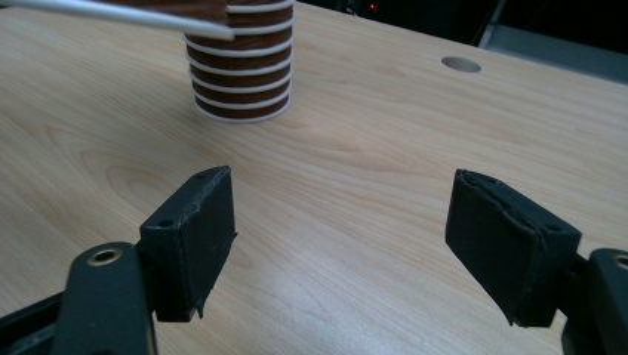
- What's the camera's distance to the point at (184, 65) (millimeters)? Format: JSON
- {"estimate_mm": 340}
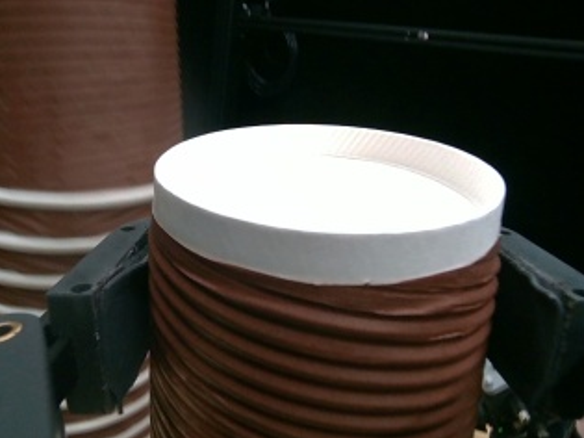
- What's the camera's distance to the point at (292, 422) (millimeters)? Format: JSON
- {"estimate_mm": 61}
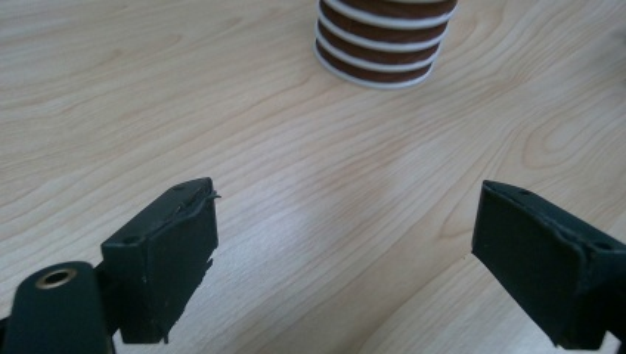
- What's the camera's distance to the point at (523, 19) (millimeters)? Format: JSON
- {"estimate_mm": 290}
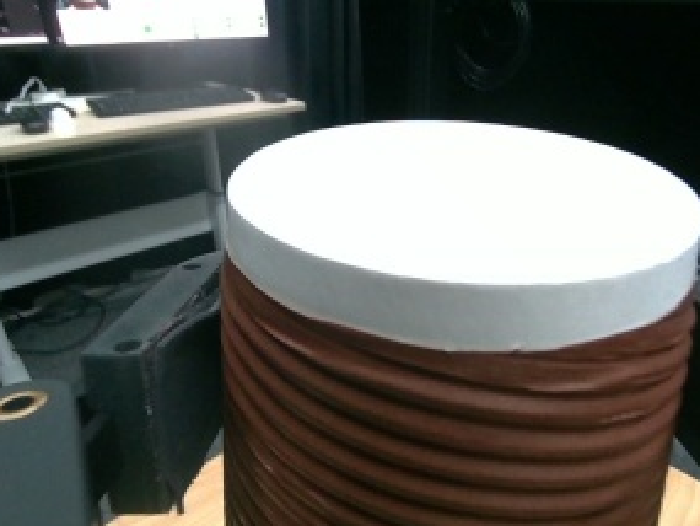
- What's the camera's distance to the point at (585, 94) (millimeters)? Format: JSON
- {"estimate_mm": 1179}
